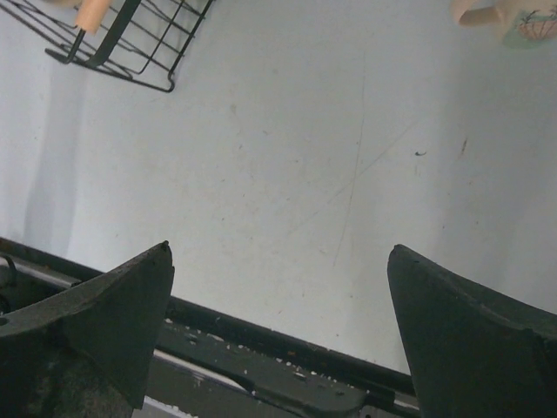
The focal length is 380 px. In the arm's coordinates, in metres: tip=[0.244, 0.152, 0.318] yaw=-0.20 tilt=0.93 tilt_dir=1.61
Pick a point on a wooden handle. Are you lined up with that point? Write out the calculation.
Wooden handle: at (83, 22)
Spot straight below the gripper: (361, 224)
Offset right in the picture ≈ -0.209 m
Offset up in the picture ≈ 0.174 m
Picture right, in the arm's axes = (cos(yaw), sin(yaw)) = (cos(-0.20), sin(-0.20)) = (0.980, -0.199)
Picture up, in the arm's axes = (-sin(yaw), cos(yaw)) = (0.199, 0.980)
Move = offset right × picture right + offset up × picture up = -0.209 × (0.980, -0.199) + 0.174 × (0.199, 0.980) = (-0.170, 0.212) m
Goal = tip + move = (0.244, 0.152) + (-0.170, 0.212) = (0.074, 0.364) m
Length of the move = √((-0.170)² + 0.212²) = 0.272 m
Lined up (within 0.02 m)? 0.272 ≥ 0.02, so no
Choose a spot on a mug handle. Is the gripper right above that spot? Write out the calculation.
Mug handle: at (481, 16)
Spot straight below the gripper: (361, 224)
Offset right in the picture ≈ 0.120 m
Offset up in the picture ≈ 0.201 m
Picture right, in the arm's axes = (cos(yaw), sin(yaw)) = (cos(-0.20), sin(-0.20)) = (0.980, -0.199)
Picture up, in the arm's axes = (-sin(yaw), cos(yaw)) = (0.199, 0.980)
Move = offset right × picture right + offset up × picture up = 0.120 × (0.980, -0.199) + 0.201 × (0.199, 0.980) = (0.158, 0.173) m
Goal = tip + move = (0.244, 0.152) + (0.158, 0.173) = (0.402, 0.325) m
Length of the move = √(0.158² + 0.173²) = 0.234 m
Lined up (within 0.02 m)? 0.234 ≥ 0.02, so no
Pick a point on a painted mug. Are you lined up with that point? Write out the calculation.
Painted mug: at (530, 21)
Spot straight below the gripper: (361, 224)
Offset right in the picture ≈ 0.155 m
Offset up in the picture ≈ 0.185 m
Picture right, in the arm's axes = (cos(yaw), sin(yaw)) = (cos(-0.20), sin(-0.20)) = (0.980, -0.199)
Picture up, in the arm's axes = (-sin(yaw), cos(yaw)) = (0.199, 0.980)
Move = offset right × picture right + offset up × picture up = 0.155 × (0.980, -0.199) + 0.185 × (0.199, 0.980) = (0.189, 0.150) m
Goal = tip + move = (0.244, 0.152) + (0.189, 0.150) = (0.433, 0.302) m
Length of the move = √(0.189² + 0.150²) = 0.241 m
Lined up (within 0.02 m)? 0.241 ≥ 0.02, so no
